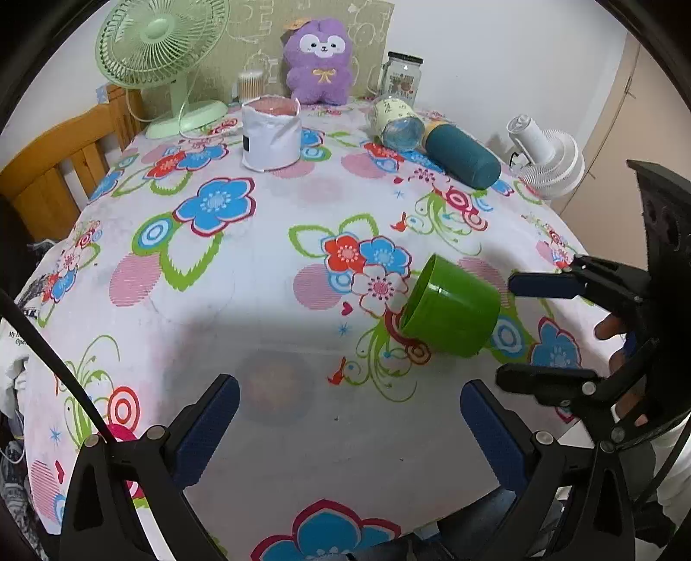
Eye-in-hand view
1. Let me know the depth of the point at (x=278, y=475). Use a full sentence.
Measured from the camera, the point at (x=278, y=475) is 11.3 centimeters away.
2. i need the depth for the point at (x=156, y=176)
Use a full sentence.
The point at (x=156, y=176) has a depth from the camera of 24.4 centimeters.
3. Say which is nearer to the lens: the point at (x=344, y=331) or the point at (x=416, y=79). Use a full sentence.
Comparing the point at (x=344, y=331) with the point at (x=416, y=79), the nearer to the camera is the point at (x=344, y=331).
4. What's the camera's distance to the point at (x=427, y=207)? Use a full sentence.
The image puts the point at (x=427, y=207) at a depth of 25.2 centimeters.
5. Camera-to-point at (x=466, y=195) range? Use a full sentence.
From where the picture was taken, the point at (x=466, y=195) is about 28.2 centimeters away.
